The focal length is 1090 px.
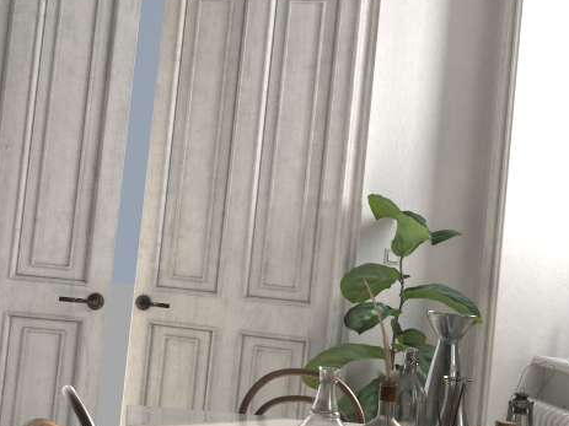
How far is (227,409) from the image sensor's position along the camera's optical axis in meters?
5.48

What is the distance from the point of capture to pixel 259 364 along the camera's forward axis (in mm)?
5473

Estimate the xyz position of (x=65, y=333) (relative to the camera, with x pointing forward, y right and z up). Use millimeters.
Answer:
(5227, -1051, -579)

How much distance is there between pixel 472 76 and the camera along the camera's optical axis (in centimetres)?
552

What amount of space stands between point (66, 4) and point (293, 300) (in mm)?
1831

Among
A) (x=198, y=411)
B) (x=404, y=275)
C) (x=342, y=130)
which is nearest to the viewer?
(x=198, y=411)

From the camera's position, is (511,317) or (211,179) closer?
(511,317)

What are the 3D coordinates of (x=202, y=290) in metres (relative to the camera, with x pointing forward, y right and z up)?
(5.58, -0.42, -0.40)

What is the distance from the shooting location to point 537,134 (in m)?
5.18

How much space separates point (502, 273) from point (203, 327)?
1.52 meters

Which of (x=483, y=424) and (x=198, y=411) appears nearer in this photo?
(x=198, y=411)

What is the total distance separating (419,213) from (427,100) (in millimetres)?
571

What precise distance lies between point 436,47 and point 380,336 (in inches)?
58.5

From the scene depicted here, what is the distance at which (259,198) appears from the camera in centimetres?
554

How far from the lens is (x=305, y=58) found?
5537 mm

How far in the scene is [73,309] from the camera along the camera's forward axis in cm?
522

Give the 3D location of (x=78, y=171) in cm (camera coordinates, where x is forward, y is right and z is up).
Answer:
(527, -100, 20)

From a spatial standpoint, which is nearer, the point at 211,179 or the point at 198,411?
the point at 198,411

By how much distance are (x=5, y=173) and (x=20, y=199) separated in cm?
14

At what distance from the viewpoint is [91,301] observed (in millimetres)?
5153

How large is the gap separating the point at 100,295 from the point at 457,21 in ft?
7.38

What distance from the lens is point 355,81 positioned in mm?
5426

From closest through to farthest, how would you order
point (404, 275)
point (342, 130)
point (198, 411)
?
1. point (198, 411)
2. point (404, 275)
3. point (342, 130)
